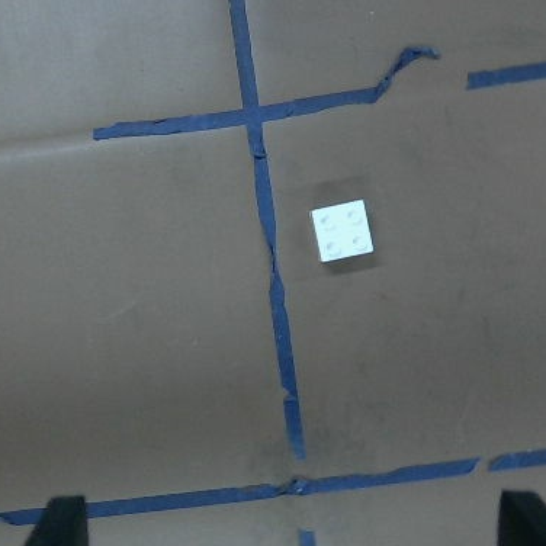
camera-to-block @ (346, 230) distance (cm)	40.8
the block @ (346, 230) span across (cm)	3.3
